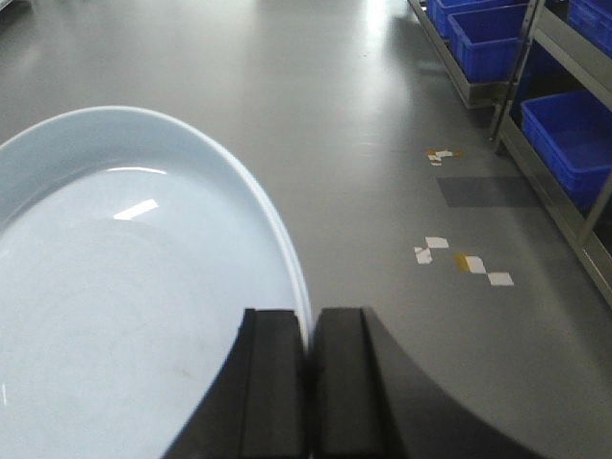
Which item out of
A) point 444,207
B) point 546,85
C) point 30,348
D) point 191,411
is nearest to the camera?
point 191,411

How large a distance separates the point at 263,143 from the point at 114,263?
6.222ft

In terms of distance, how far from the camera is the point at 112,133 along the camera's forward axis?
0.560ft

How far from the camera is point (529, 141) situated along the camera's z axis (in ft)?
5.69

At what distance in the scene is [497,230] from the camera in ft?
5.42

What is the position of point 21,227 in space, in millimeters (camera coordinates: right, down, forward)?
(-111, -1, 188)

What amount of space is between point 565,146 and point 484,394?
948 millimetres

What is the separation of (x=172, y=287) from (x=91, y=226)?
0.143 feet

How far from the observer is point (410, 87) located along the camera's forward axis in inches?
96.14

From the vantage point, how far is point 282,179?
1.85 m

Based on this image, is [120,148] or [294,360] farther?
[120,148]

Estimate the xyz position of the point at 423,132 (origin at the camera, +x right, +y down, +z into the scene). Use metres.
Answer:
(0.527, -0.436, 2.121)

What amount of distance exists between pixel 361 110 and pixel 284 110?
1.205 feet

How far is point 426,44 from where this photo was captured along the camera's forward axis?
2.85 m

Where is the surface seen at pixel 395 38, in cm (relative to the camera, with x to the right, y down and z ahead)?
(54.9, -118.4, 291.5)

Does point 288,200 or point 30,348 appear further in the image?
point 288,200

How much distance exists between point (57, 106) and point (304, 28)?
1562 millimetres

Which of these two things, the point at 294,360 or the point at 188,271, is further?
the point at 188,271

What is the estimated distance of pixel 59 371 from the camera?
6.51 inches

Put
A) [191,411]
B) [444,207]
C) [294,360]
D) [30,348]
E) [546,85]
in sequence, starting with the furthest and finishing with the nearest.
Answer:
1. [546,85]
2. [444,207]
3. [30,348]
4. [191,411]
5. [294,360]

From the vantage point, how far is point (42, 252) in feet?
0.60

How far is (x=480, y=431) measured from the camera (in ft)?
0.24

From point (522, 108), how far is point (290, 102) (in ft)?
3.46
